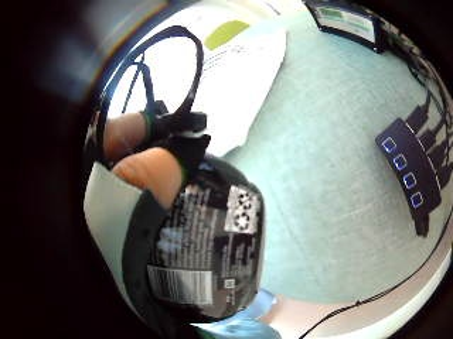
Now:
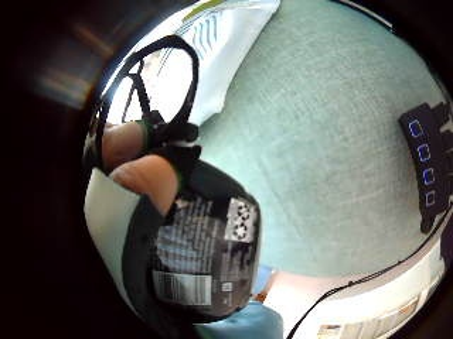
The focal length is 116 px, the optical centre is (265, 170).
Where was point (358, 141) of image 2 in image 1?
[343, 166]
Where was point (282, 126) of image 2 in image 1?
[287, 157]
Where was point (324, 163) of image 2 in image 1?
[318, 185]
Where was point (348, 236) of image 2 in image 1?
[347, 252]
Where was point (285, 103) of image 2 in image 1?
[290, 140]
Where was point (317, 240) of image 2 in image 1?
[318, 259]
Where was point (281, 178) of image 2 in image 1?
[285, 199]
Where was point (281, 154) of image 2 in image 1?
[285, 179]
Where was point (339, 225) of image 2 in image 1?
[336, 241]
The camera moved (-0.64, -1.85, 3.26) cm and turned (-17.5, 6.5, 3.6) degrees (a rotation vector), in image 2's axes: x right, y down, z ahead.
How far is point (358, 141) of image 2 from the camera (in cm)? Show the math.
Match in image 1: (343, 166)
Lens distortion: too large to triangulate
Depth: about 6.9 cm
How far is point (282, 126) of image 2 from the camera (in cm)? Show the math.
Match in image 1: (287, 157)
Lens distortion: small
Corrected for the turn = (287, 157) rotated by (17.5, -6.5, -3.6) degrees = (273, 118)
Disparity in x = 273 - 282 = -9 px, too small to triangulate
Depth: about 10.0 cm
